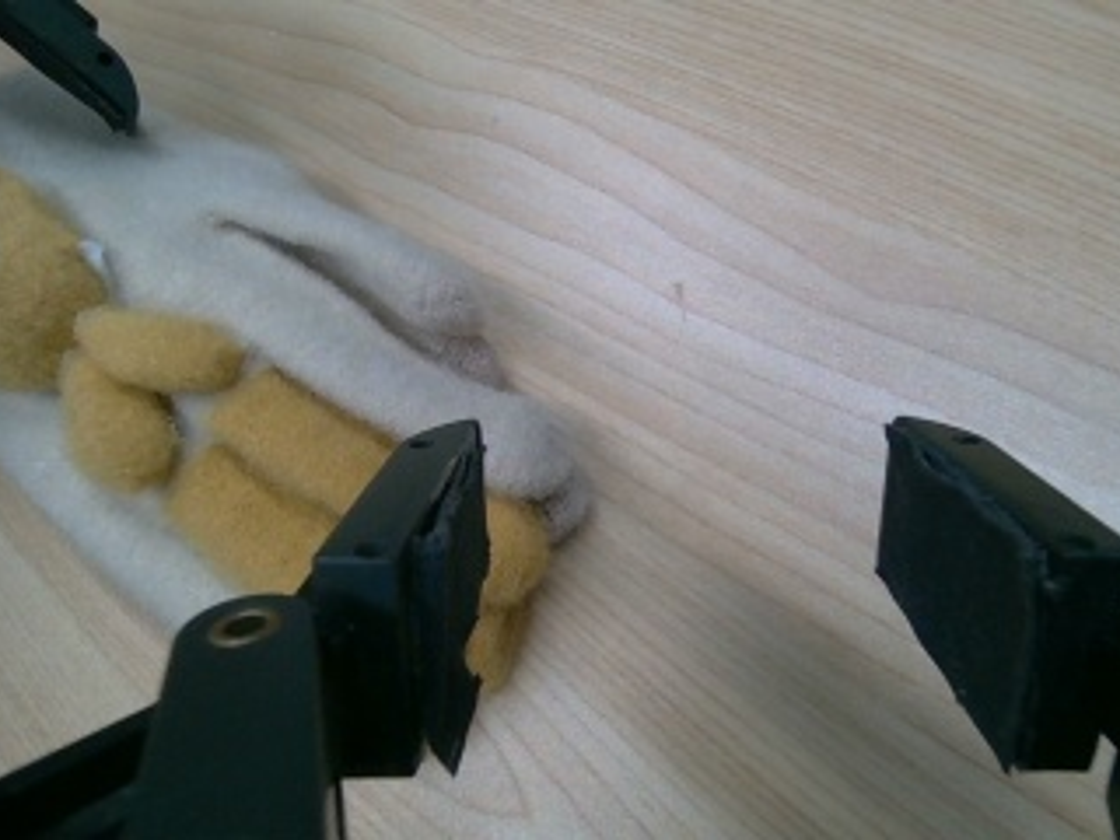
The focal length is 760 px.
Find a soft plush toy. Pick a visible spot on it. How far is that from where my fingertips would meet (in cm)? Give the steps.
Where the fingertips would meet: at (678, 464), depth ~ 11.2 cm
Soft plush toy: at (204, 351), depth ~ 14.1 cm
Ahead = object depth - fingertip depth = 14.1 - 11.2 = 2.9 cm
Right of the fingertips ~ -8.6 cm
Down from the fingertips ~ -1.9 cm
Distance = sqrt(ahead**2 + right**2 + down**2) = sqrt(2.9**2 + (-8.6)**2 + (-1.9)**2) = 9.3 cm
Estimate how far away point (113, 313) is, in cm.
14.3
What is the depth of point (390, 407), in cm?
14.2
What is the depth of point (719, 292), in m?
0.17
